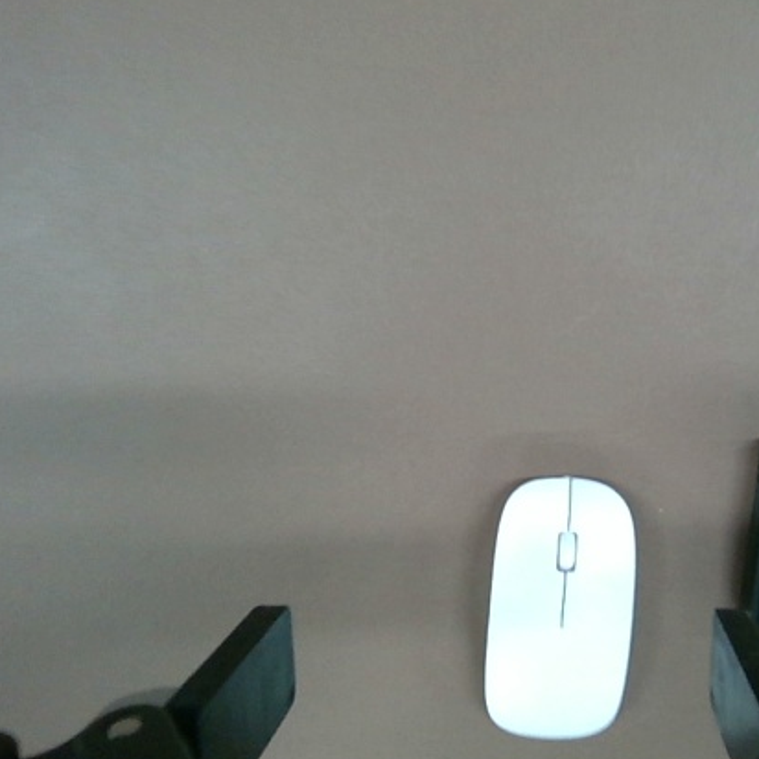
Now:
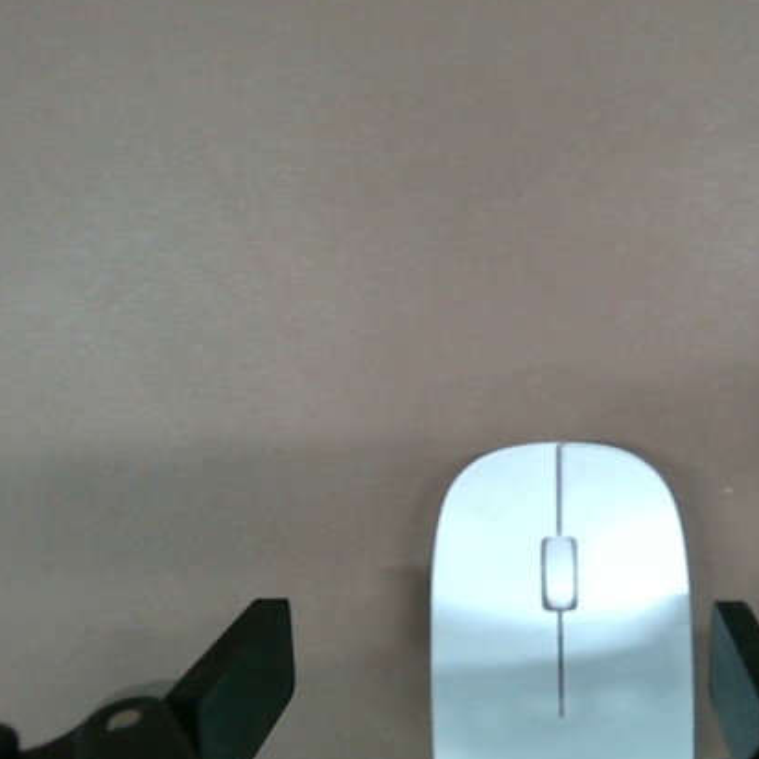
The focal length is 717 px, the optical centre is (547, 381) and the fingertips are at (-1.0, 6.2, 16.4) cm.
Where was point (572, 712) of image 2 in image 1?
[567, 625]
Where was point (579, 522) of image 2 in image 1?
[579, 524]
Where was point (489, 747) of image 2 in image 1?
[520, 642]
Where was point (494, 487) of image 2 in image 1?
[533, 499]
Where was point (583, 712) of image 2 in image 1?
[574, 627]
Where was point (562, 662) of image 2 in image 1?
[564, 598]
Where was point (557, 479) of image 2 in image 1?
[569, 499]
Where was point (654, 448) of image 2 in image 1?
[622, 483]
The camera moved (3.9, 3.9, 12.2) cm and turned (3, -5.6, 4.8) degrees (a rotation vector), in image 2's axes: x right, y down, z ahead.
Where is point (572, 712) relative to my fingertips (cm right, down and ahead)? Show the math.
In image 1: (567, 625)
Lens distortion: small
Corrected for the turn = (567, 625) rotated by (-3, 5.6, -4.8) degrees = (661, 665)
Shift in x = 661 − 572 = 89 px
Pixels from centre = 661 − 547 = 114 px
Depth = (focal length × move right − pixels from centre × move ahead) ÷ shift = (717 × 3.9 − 114 × 12.2) ÷ 89 = (2796.3 − 1390.8) ÷ 89 = 1405.5 ÷ 89 = 15.8 cm
Right of the camera = (x − centre x) × depth ÷ focal length = (572 − 547) × 15.8 ÷ 717 = 0.6 cm
Down from the camera = (y − centre y) × depth ÷ focal length = (712 − 381) × 15.8 ÷ 717 = 7.3 cm
From the fingertips = (right, down, depth) − fingertips = (0.6, 7.3, 15.8) − (-1.0, 6.2, 16.4) = (1.6, 1.1, -0.6) cm
Would the fingertips close on that exact spot? maybe
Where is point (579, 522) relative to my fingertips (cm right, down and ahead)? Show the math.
In image 1: (579, 524)
Lens distortion: small
Corrected for the turn = (579, 524) rotated by (-3, 5.6, -4.8) degrees = (664, 559)
Shift in x = 664 − 579 = 85 px
Pixels from centre = 664 − 547 = 117 px
Depth = (focal length × move right − pixels from centre × move ahead) ÷ shift = (717 × 3.9 − 117 × 12.2) ÷ 85 = (2796.3 − 1427.4) ÷ 85 = 1368.9 ÷ 85 = 16.1 cm
Right of the camera = (x − centre x) × depth ÷ focal length = (579 − 547) × 16.1 ÷ 717 = 0.7 cm
Down from the camera = (y − centre y) × depth ÷ focal length = (522 − 381) × 16.1 ÷ 717 = 3.2 cm
From the fingertips = (right, down, depth) − fingertips = (0.7, 3.2, 16.1) − (-1.0, 6.2, 16.4) = (1.7, -3.0, -0.3) cm
Would the fingertips close on that exact spot? no
